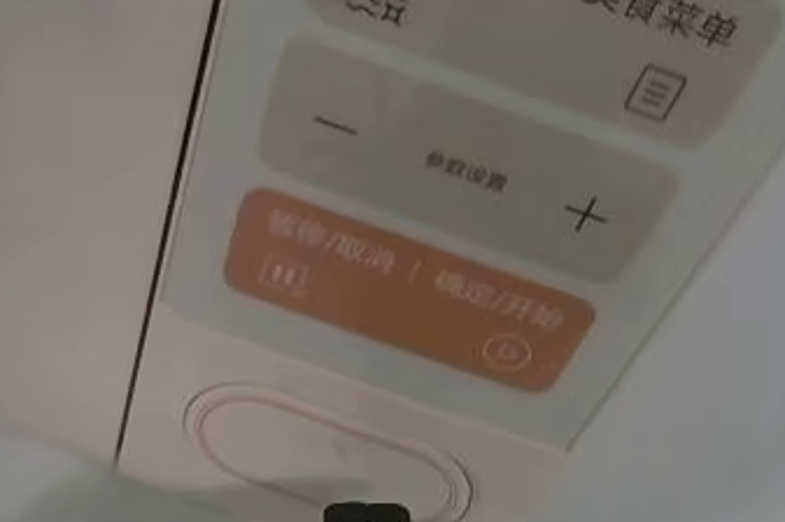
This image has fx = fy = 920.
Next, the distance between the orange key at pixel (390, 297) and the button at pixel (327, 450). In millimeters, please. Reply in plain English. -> That's roughly 43 millimeters.
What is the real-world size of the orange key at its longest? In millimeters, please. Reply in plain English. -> My estimate is 59 millimeters.
